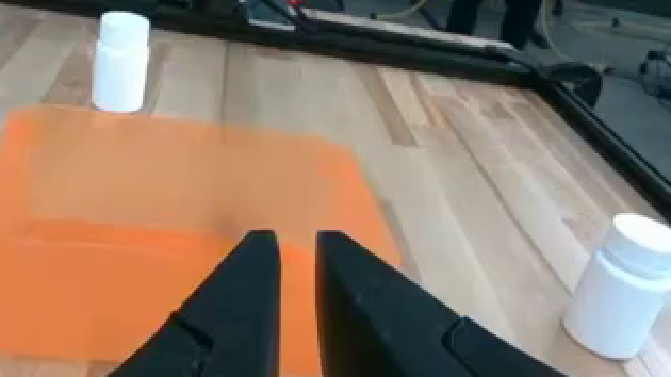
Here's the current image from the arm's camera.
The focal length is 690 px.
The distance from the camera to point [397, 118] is 64.1 cm.
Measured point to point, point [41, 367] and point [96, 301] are 4.5 cm apart.
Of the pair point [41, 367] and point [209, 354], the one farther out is point [41, 367].
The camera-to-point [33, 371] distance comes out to 28.4 cm.
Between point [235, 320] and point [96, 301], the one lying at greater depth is point [96, 301].
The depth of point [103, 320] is 28.1 cm.
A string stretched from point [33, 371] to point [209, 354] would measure 25.4 cm.
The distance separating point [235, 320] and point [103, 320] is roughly 22.7 cm.
